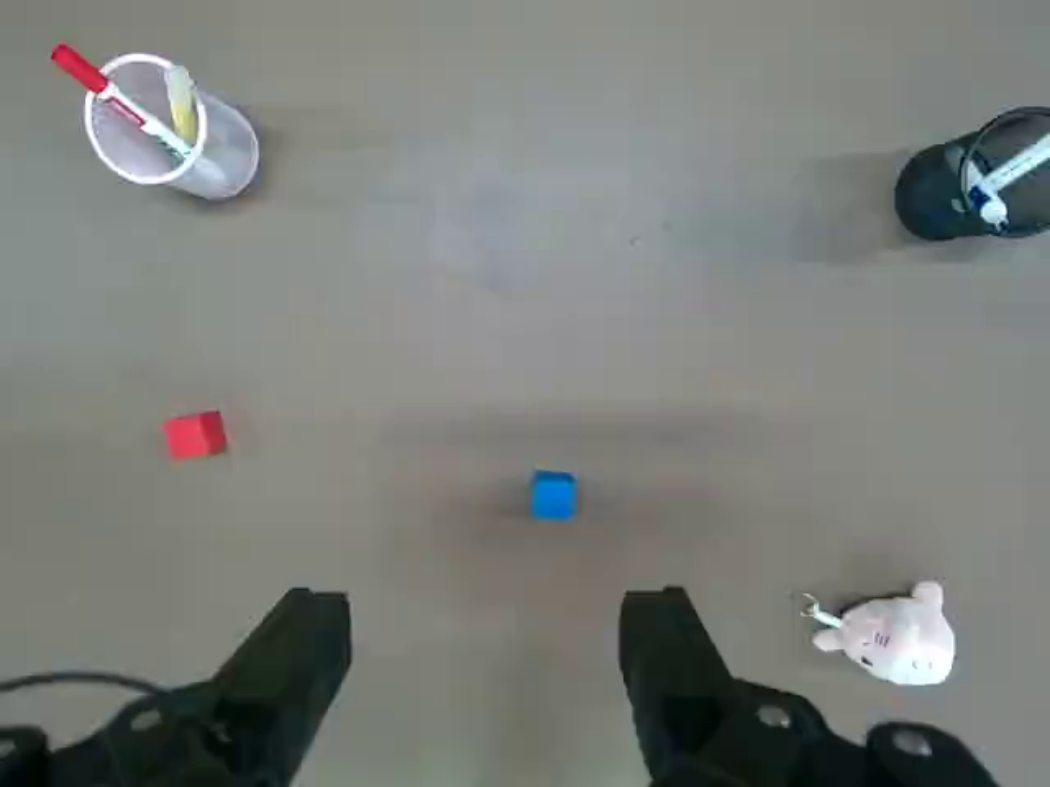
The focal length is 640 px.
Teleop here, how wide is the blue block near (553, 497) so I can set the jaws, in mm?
It's about 42 mm across.
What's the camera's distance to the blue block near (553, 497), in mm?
Approximately 563 mm.
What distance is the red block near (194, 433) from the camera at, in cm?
56.0 cm or so.
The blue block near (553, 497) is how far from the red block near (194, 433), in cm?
Looks like 32.4 cm.
